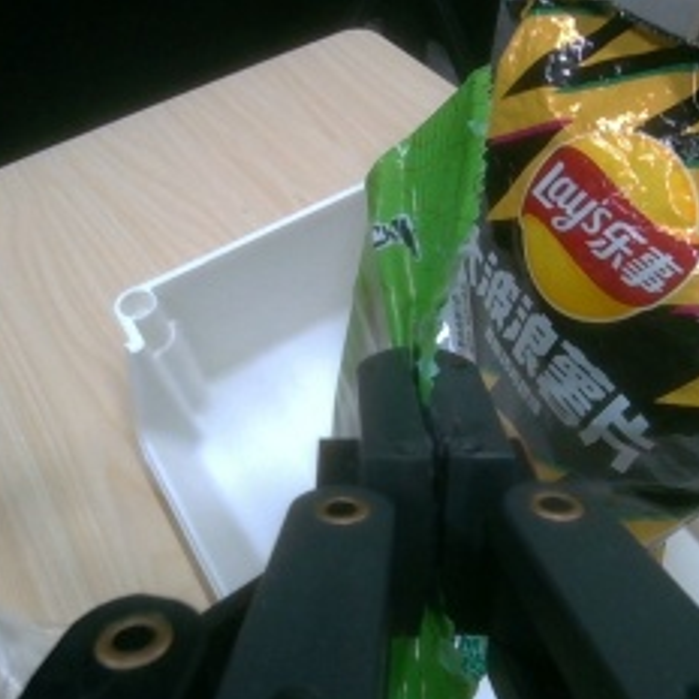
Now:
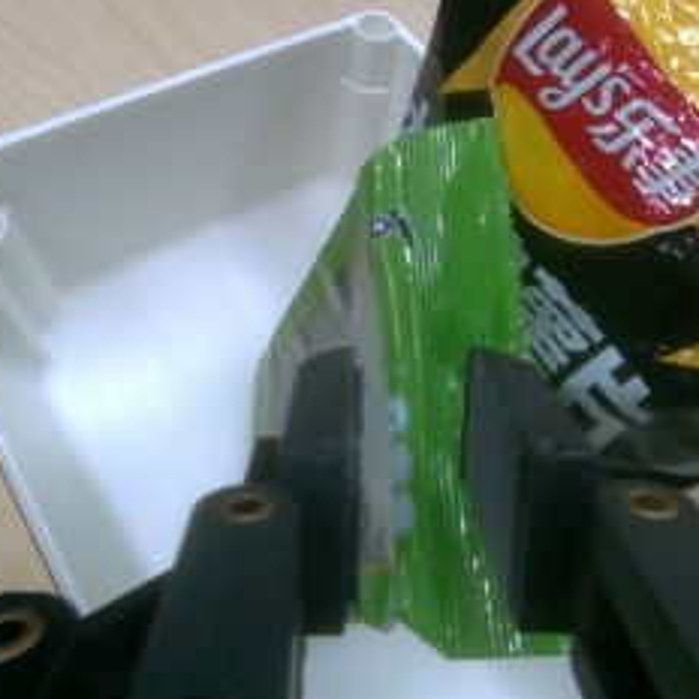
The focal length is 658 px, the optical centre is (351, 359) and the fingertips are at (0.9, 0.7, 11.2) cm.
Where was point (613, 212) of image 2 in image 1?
[609, 299]
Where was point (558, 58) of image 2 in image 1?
[562, 197]
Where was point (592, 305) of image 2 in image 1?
[603, 365]
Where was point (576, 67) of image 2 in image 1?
[575, 202]
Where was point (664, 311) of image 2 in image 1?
[654, 366]
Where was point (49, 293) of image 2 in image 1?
[200, 383]
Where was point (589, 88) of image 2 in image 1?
[584, 216]
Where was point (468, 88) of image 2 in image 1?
[503, 218]
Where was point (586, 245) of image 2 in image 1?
[594, 323]
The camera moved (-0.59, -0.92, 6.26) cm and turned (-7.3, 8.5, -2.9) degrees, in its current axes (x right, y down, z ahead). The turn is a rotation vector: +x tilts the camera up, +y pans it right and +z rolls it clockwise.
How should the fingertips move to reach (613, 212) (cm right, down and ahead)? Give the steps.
Same point in image 1: (609, 299)
Lens distortion: small
Corrected for the turn = (609, 299) rotated by (7.3, -8.5, 2.9) degrees = (510, 228)
Disparity in x = 510 - 613 = -103 px
Pixels from centre = 510 - 351 = 159 px
Depth = (focal length * move right - pixels from centre * move ahead) / disparity = (658 * (-0.59) - 159 * 6.26) / (-103) = (-388.22 - 995.34) / (-103) = -1383.56 / (-103) = 13.4 cm
Right of the camera = (x - centre x) * depth / focal length = (613 - 351) * 13.4 / 658 = 5.3 cm
Down from the camera = (y - centre y) * depth / focal length = (212 - 359) * 13.4 / 658 = -3.0 cm
Offset = (right, down, depth) - fingertips = (5.3, -3.0, 13.4) - (0.9, 0.7, 11.2) = (4.4, -3.7, 2.2) cm
Would the fingertips close on that exact spot? no
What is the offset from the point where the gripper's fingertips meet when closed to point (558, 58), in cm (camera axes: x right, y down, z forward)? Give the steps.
Same point in image 1: (562, 197)
Lens distortion: small
Corrected for the turn = (562, 197) rotated by (7.3, -8.5, 2.9) degrees = (474, 121)
Disparity in x = 474 - 558 = -84 px
Pixels from centre = 474 - 351 = 123 px
Depth = (focal length * move right - pixels from centre * move ahead) / disparity = (658 * (-0.59) - 123 * 6.26) / (-84) = (-388.22 - 769.98) / (-84) = -1158.2 / (-84) = 13.8 cm
Right of the camera = (x - centre x) * depth / focal length = (558 - 351) * 13.8 / 658 = 4.3 cm
Down from the camera = (y - centre y) * depth / focal length = (58 - 359) * 13.8 / 658 = -6.3 cm
Offset = (right, down, depth) - fingertips = (4.3, -6.3, 13.8) - (0.9, 0.7, 11.2) = (3.4, -7.0, 2.6) cm
Would the fingertips close on that exact spot? no
